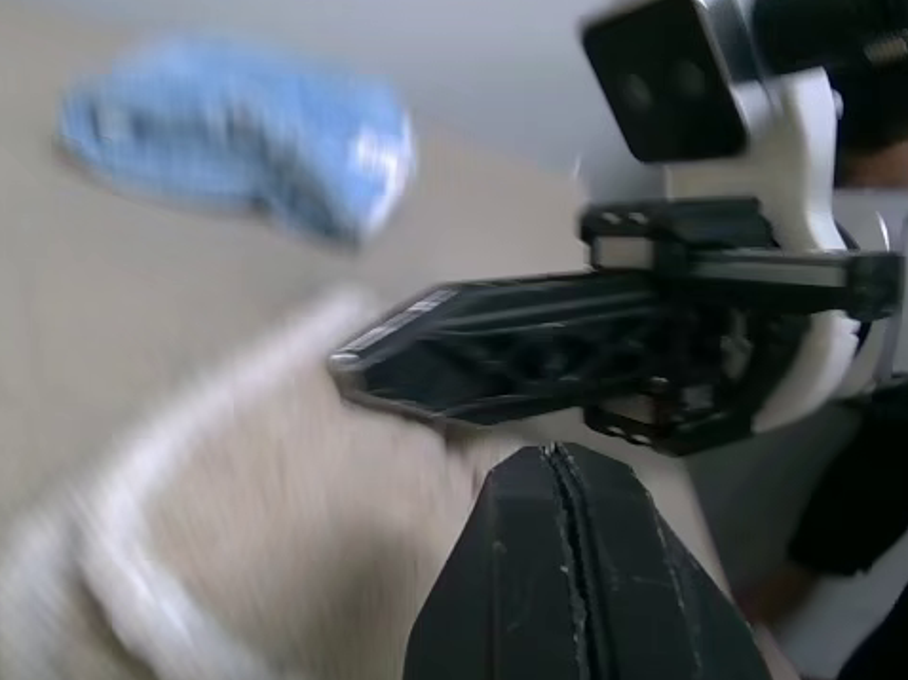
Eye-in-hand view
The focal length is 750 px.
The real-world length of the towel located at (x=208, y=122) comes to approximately 15.0cm.
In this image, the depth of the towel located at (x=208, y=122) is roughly 33.3cm.
